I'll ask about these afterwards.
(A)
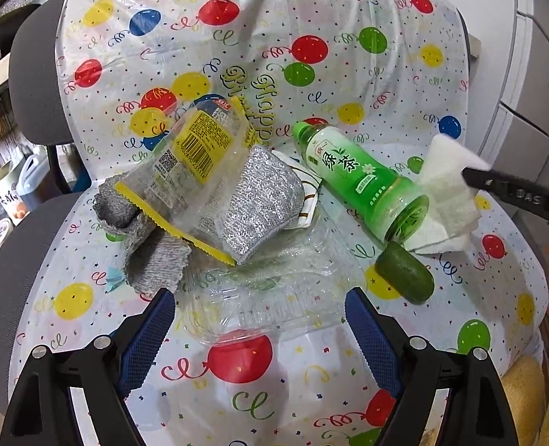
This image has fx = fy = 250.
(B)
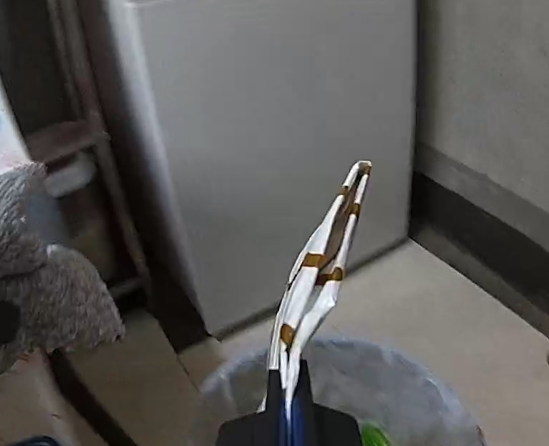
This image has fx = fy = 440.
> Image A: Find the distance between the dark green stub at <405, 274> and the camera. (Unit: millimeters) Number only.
189
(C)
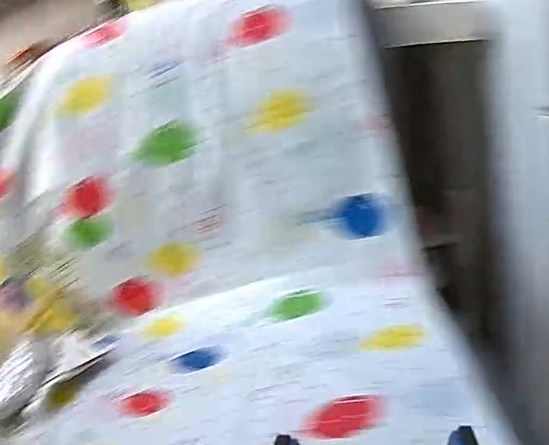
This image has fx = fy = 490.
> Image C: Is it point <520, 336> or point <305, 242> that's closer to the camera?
point <305, 242>
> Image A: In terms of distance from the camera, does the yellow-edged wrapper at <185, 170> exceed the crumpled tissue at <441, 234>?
no
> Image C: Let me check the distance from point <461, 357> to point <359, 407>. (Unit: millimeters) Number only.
86
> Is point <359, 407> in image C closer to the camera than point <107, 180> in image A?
no
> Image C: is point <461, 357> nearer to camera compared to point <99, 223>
yes
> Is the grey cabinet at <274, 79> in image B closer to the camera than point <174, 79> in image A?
no
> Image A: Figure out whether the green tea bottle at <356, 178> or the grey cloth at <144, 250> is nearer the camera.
grey cloth
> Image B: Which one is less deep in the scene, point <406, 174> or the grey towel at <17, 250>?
grey towel at <17, 250>
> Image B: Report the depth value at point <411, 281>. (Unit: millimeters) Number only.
885
